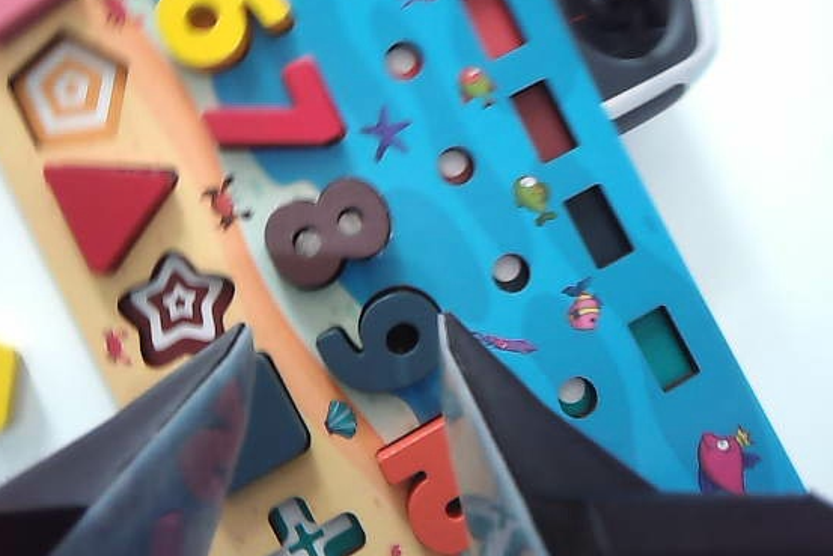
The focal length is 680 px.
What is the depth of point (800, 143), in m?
0.32
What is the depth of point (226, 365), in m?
0.10
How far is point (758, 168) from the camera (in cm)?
31.2
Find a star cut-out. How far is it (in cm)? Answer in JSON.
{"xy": [176, 309], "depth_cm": 21.7}
